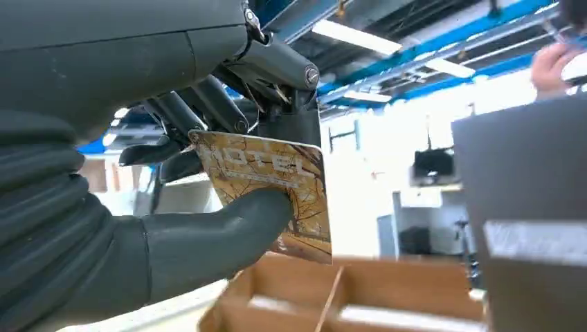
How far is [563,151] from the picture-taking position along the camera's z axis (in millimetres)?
209

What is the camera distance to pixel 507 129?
0.232 meters

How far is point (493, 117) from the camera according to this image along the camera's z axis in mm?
238

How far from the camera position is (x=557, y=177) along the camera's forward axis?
0.696ft
